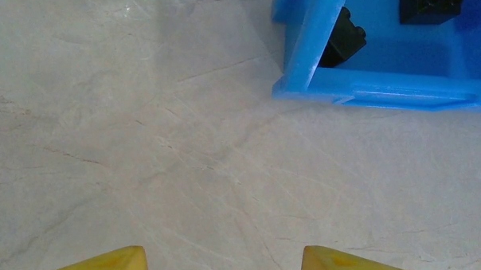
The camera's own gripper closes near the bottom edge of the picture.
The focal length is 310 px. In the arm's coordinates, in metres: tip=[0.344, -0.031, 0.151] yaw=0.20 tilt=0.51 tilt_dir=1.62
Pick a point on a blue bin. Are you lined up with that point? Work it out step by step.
Blue bin: at (423, 66)
Going straight down, the gripper lands at: (208, 203)
Error right in the picture ≈ 0.161 m
Error up in the picture ≈ 0.099 m
Picture right, in the arm's axes = (cos(yaw), sin(yaw)) = (cos(0.20), sin(0.20)) = (0.980, 0.199)
Picture up, in the arm's axes = (-sin(yaw), cos(yaw)) = (-0.199, 0.980)
Move = error right * picture right + error up * picture up = 0.161 * (0.980, 0.199) + 0.099 * (-0.199, 0.980) = (0.138, 0.129) m
Goal = tip + move = (0.344, -0.031) + (0.138, 0.129) = (0.482, 0.098) m
Distance to move = sqrt(0.138^2 + 0.129^2) = 0.189 m
Lined up (within 0.02 m)? 0.189 >= 0.02, so no
